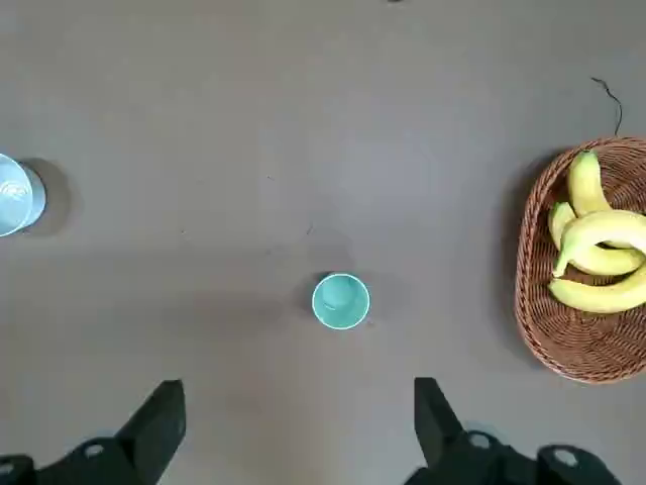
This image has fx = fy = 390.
- how much further forward from the fingertips to the green cup
- about 0.439 m
- distance left right from fingers to the green cup?
- right 0.030 m
